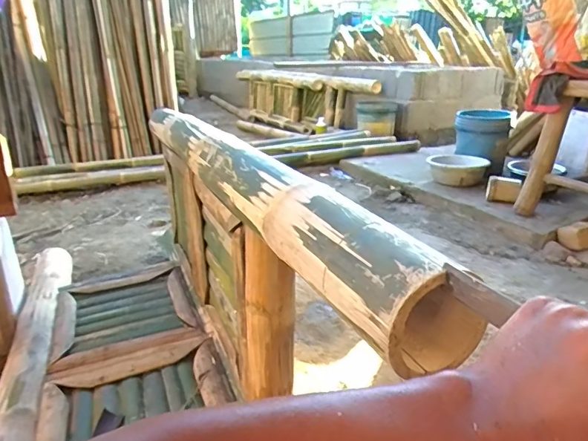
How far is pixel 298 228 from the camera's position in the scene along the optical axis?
1.563 feet

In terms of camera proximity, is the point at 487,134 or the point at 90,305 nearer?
the point at 90,305

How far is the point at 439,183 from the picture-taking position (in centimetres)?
240.8

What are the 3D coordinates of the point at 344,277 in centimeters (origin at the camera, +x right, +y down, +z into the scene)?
(4.3, 4.9, 39.1)

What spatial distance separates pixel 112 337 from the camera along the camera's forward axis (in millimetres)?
1060

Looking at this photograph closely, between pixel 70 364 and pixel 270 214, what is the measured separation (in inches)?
26.11

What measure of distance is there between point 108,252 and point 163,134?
711 millimetres

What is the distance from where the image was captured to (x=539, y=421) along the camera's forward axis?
0.723 ft

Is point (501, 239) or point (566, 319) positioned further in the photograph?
point (501, 239)

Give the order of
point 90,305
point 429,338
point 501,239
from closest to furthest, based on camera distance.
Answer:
point 429,338 < point 90,305 < point 501,239

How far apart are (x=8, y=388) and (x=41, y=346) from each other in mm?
130

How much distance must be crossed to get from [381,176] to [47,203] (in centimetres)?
187.3

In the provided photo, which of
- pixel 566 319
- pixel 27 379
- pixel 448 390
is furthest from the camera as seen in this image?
pixel 27 379

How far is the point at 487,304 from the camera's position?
30.1 cm

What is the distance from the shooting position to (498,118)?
248.1 cm

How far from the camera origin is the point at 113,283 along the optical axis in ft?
4.249

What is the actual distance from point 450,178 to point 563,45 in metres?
0.911

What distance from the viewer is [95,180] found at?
2.688 meters

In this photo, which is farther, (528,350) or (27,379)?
(27,379)

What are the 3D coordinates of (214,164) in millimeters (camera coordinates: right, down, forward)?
(-133, -93, 753)

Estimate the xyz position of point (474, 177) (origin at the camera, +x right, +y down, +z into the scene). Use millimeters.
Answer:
(924, -219, 2325)

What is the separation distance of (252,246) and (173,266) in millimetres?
764

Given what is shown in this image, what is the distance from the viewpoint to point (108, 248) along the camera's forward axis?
70.23 inches
